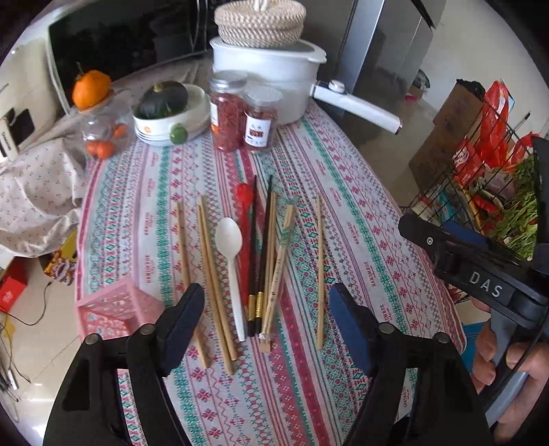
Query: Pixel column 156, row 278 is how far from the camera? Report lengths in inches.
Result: Depth: 9.9 inches.
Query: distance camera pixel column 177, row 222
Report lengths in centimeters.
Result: Depth: 28.8 centimeters.
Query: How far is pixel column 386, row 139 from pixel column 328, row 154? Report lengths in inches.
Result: Just about 40.7 inches.
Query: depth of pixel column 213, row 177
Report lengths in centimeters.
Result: I'd say 34.0 centimeters.
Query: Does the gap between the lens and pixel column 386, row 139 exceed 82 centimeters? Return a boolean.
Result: true
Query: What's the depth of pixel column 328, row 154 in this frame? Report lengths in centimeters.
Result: Approximately 40.7 centimeters.
